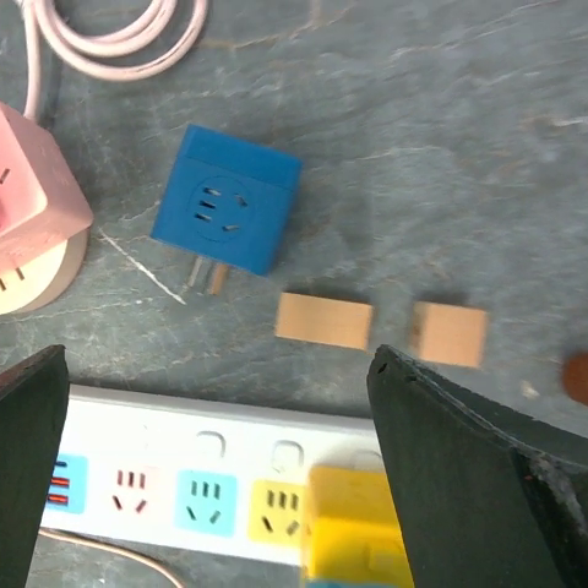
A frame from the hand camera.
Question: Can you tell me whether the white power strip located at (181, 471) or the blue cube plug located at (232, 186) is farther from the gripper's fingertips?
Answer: the white power strip

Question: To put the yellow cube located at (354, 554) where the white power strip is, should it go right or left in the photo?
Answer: left

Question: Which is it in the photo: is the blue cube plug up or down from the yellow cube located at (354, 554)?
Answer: up

